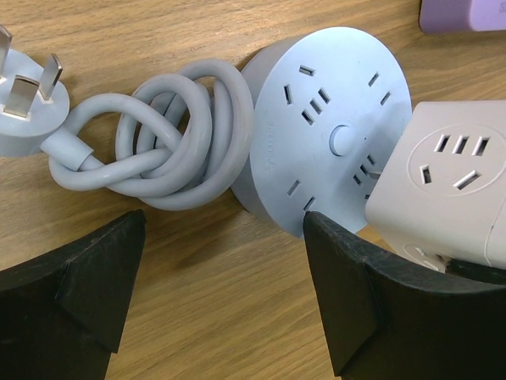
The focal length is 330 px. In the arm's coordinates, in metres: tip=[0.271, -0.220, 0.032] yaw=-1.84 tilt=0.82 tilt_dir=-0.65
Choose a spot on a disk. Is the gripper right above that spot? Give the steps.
Disk: pixel (328, 134)
Where the gripper would land: (209, 207)
Error right in the picture ≈ 0.047 m
Error up in the picture ≈ 0.037 m
Picture right, in the arm's axes = (cos(yaw), sin(yaw)) = (cos(-1.84), sin(-1.84)) = (-0.266, -0.964)
Picture up, in the arm's axes = (-sin(yaw), cos(yaw)) = (0.964, -0.266)
Move = error right · picture right + error up · picture up = 0.047 · (-0.266, -0.964) + 0.037 · (0.964, -0.266) = (0.023, -0.055) m
New position = tip + move = (0.271, -0.220) + (0.023, -0.055) = (0.294, -0.275) m
Distance to move = √(0.023² + (-0.055)²) = 0.060 m
Lined up (within 0.02 m)? 0.060 ≥ 0.02, so no
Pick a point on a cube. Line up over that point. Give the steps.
Cube: pixel (455, 176)
Where the gripper would land: (209, 207)
Error right in the picture ≈ 0.062 m
Error up in the picture ≈ 0.022 m
Picture right, in the arm's axes = (cos(yaw), sin(yaw)) = (cos(-1.84), sin(-1.84)) = (-0.266, -0.964)
Picture up, in the arm's axes = (-sin(yaw), cos(yaw)) = (0.964, -0.266)
Move = error right · picture right + error up · picture up = 0.062 · (-0.266, -0.964) + 0.022 · (0.964, -0.266) = (0.005, -0.066) m
New position = tip + move = (0.271, -0.220) + (0.005, -0.066) = (0.276, -0.286) m
Distance to move = √(0.005² + (-0.066)²) = 0.066 m
Lined up to begin with (within 0.02 m)? 0.066 ≥ 0.02, so no
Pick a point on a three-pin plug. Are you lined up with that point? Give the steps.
Three-pin plug: pixel (14, 100)
Where the gripper would land: (209, 207)
Error right in the picture ≈ -0.074 m
Error up in the picture ≈ 0.048 m
Picture right, in the arm's axes = (cos(yaw), sin(yaw)) = (cos(-1.84), sin(-1.84)) = (-0.266, -0.964)
Picture up, in the arm's axes = (-sin(yaw), cos(yaw)) = (0.964, -0.266)
Move = error right · picture right + error up · picture up = -0.074 · (-0.266, -0.964) + 0.048 · (0.964, -0.266) = (0.066, 0.059) m
New position = tip + move = (0.271, -0.220) + (0.066, 0.059) = (0.337, -0.161) m
Distance to move = √(0.066² + 0.059²) = 0.089 m
Lined up (within 0.02 m)? 0.089 ≥ 0.02, so no
